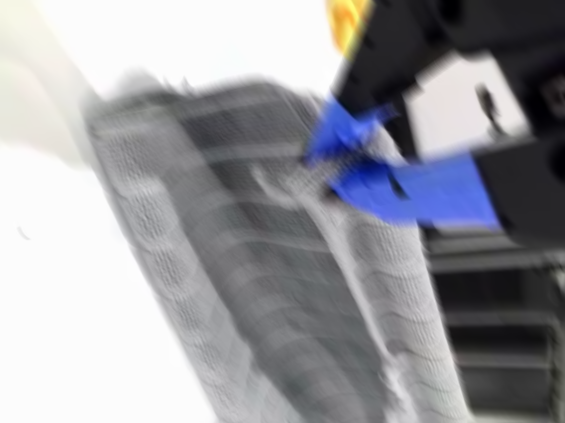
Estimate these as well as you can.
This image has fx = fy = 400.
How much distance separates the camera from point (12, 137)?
Approximately 14.0 centimetres.
